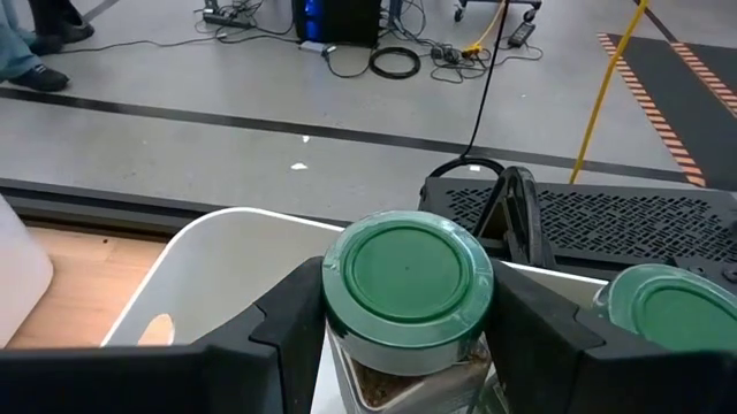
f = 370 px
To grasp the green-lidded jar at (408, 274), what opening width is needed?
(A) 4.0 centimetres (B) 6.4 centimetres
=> A
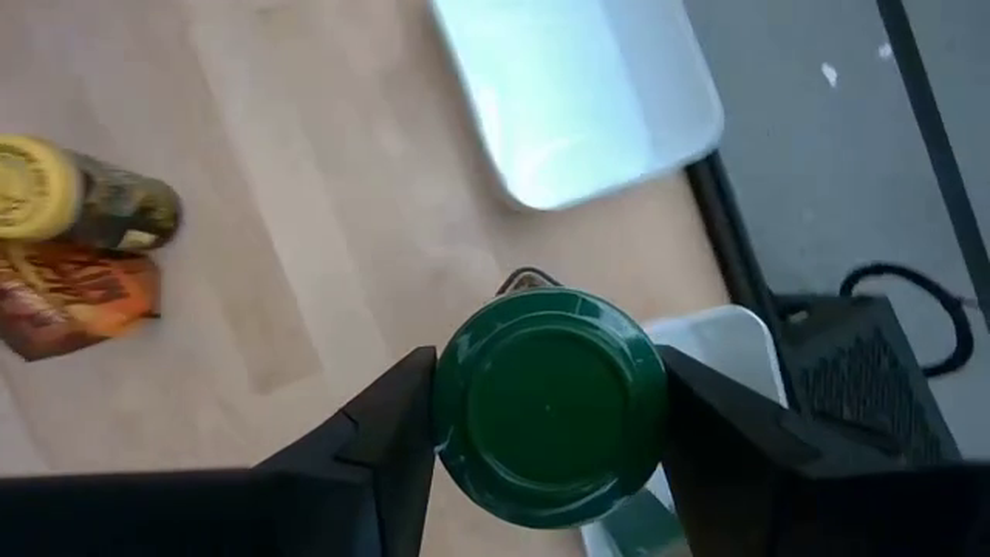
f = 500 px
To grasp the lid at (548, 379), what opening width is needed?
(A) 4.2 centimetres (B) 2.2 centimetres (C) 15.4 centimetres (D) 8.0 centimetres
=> A
